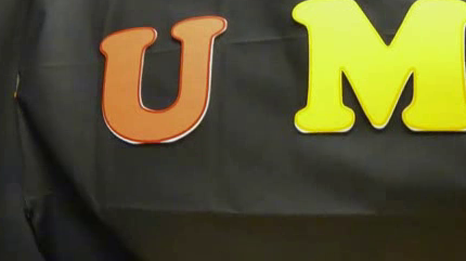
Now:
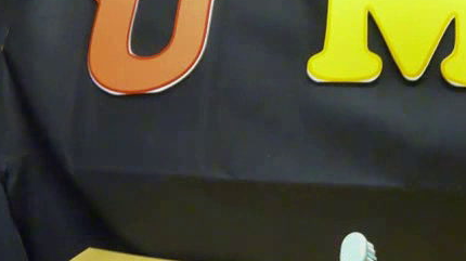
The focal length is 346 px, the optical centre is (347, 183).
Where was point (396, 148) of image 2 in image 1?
[368, 184]
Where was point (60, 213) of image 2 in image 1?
[86, 245]
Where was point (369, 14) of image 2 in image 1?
[342, 74]
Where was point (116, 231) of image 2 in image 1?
[140, 258]
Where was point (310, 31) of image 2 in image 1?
[295, 90]
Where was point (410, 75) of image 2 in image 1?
[377, 124]
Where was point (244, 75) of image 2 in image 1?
[243, 127]
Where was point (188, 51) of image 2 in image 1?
[193, 107]
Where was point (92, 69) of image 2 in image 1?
[108, 120]
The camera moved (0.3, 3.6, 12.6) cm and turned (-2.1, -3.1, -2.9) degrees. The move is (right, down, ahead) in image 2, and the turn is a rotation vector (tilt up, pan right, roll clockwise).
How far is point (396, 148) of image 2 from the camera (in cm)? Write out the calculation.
Match in image 1: (368, 184)
Lens distortion: too large to triangulate
Depth ~ 47.1 cm
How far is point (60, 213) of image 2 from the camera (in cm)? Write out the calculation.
Match in image 1: (86, 245)
Lens distortion: too large to triangulate
Depth ~ 50.6 cm
